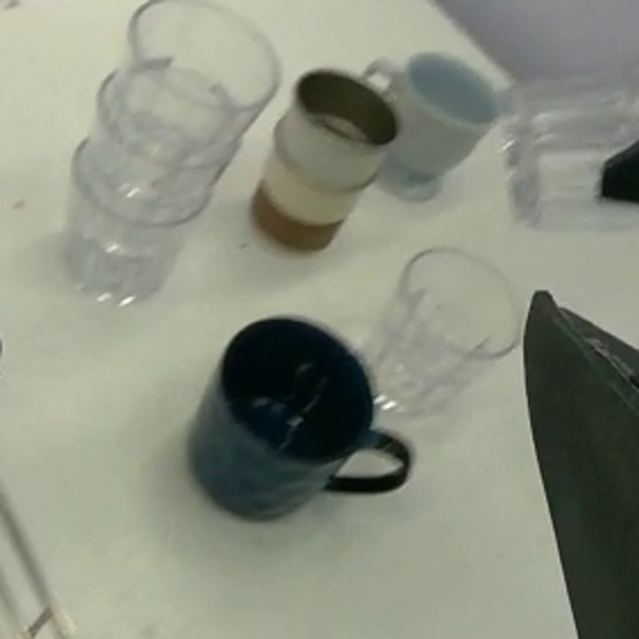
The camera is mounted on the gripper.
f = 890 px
(1) If you crop this photo from the bottom edge upward, is the dark blue cup the last of the two to be cut away, compared with the mug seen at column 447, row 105?
Solution: no
(2) Starting at the mug in the picture, which horizontal direction leads toward the dark blue cup, right or left?
Solution: left
(3) Would the centre of the photo get closer to the mug if the mug were nudged slightly leftward?
Solution: yes
